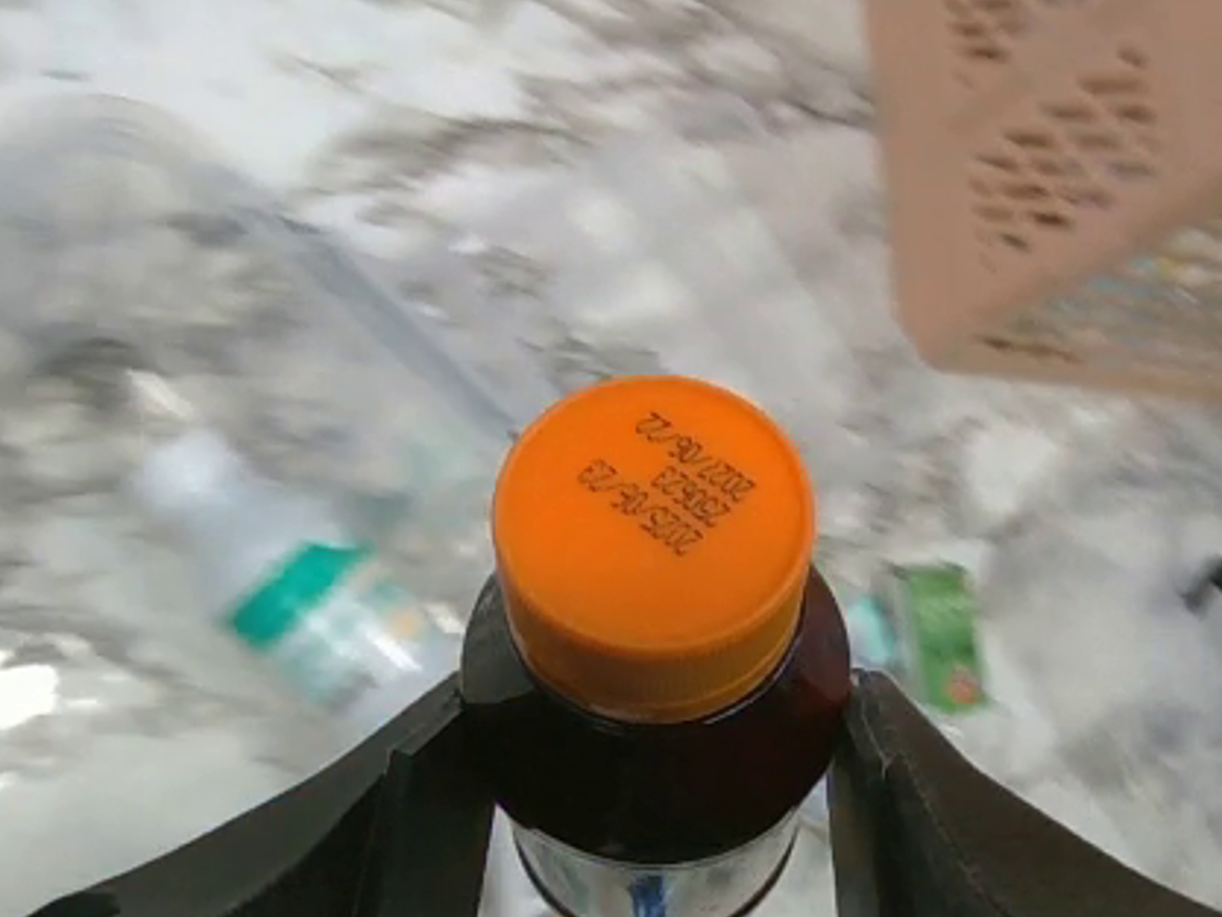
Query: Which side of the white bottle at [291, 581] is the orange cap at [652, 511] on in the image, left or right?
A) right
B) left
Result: A) right
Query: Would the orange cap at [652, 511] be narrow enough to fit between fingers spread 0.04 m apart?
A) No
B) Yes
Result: B) Yes
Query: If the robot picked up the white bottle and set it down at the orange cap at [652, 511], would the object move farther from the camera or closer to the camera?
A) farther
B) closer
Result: B) closer
